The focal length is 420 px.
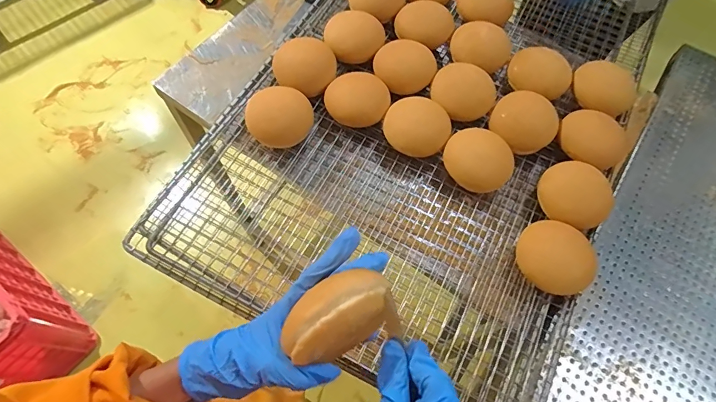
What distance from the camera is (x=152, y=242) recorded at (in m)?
0.558

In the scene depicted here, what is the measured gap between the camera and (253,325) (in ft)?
1.155

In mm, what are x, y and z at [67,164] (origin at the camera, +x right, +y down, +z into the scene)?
(-1110, -141, 1587)

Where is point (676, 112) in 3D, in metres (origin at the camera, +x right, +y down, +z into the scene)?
(0.541, -0.151, 0.706)

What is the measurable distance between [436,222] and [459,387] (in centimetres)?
21.8

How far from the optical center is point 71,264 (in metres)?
1.470

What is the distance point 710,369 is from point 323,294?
57.3 centimetres

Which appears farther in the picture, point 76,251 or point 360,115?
point 76,251

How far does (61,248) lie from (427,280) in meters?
1.463

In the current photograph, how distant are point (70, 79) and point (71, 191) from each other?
0.521 meters

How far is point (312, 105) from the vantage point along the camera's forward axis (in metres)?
0.661

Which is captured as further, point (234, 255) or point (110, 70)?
point (110, 70)

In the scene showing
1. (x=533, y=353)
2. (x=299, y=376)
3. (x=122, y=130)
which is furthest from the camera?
(x=122, y=130)

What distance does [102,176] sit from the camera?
156.7 cm

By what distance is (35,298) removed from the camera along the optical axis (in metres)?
1.176

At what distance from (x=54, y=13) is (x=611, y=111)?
2.282 metres

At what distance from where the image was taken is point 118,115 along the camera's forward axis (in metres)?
1.660

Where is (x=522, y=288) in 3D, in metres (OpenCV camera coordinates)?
(0.223, 0.119, 0.565)

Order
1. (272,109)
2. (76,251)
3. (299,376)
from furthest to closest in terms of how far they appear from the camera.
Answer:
(76,251)
(272,109)
(299,376)

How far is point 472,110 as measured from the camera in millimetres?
649

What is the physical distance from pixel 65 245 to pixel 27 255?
125 mm

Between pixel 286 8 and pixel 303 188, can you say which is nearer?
pixel 303 188

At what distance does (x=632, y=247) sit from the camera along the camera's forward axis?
604 mm
